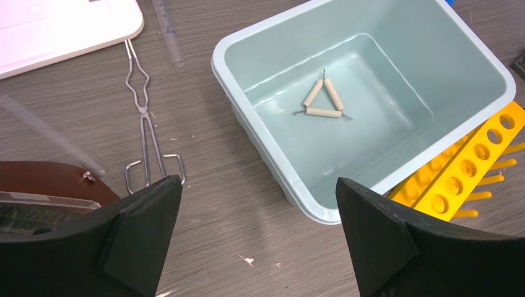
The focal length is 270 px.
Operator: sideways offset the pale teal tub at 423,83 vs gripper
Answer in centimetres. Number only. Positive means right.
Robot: +23.7
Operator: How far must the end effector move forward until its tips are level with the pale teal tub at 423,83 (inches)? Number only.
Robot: 9.3
